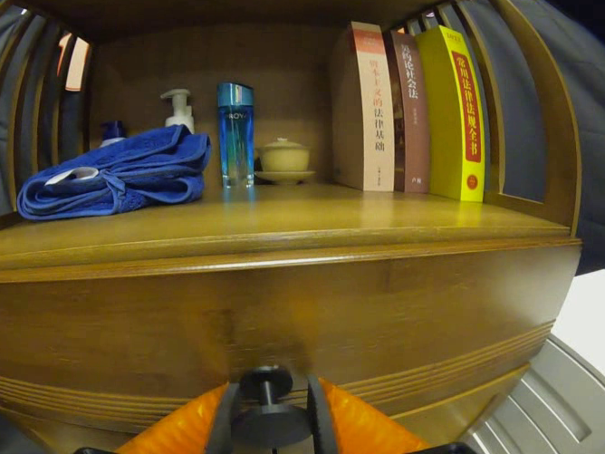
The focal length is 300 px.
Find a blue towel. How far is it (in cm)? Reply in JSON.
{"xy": [137, 173], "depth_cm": 20.9}
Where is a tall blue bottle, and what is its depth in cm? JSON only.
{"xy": [234, 93], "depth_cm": 34.9}
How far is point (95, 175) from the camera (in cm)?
21.7
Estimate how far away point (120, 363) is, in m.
0.128
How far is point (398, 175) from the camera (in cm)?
32.7
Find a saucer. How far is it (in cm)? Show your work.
Position in the image: (282, 178)
Endpoints: (260, 178), (310, 177)
Size in the image = √((310 - 260)² + (178 - 177)²) = 50 px
True size ≈ 7.1 cm
Depth = focal length × true size / size in the image = 300 × 7.1 / 50 = 42.6 cm
